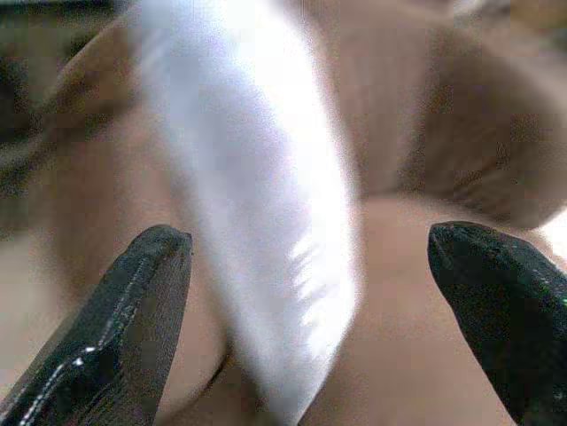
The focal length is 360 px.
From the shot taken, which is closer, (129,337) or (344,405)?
(129,337)

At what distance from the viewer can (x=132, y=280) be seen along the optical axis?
0.067 meters

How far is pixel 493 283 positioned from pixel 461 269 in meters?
0.015

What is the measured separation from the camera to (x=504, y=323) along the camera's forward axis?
2.81 inches

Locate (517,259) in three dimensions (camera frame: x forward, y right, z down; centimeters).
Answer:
(7.0, 4.6, 1.0)

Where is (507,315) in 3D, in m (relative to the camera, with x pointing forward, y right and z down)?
(0.070, 0.044, 0.020)

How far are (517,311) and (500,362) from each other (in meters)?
0.016

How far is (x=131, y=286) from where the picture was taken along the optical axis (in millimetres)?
66

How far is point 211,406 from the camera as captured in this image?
382mm

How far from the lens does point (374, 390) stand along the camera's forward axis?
0.406 meters

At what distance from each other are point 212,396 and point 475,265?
37.9 centimetres

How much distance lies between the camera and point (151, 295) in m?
0.069

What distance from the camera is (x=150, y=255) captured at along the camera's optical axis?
76 mm

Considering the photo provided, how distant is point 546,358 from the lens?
6.2 centimetres

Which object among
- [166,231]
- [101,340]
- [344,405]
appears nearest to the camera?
[101,340]

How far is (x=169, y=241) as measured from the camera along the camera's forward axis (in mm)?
84

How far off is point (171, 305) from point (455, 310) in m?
0.071

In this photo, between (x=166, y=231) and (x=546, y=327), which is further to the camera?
(x=166, y=231)

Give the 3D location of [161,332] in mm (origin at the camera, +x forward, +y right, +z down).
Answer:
(76, -26, 26)

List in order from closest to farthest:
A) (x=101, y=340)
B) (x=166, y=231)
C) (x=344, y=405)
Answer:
1. (x=101, y=340)
2. (x=166, y=231)
3. (x=344, y=405)

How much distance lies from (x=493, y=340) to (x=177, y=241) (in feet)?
0.242
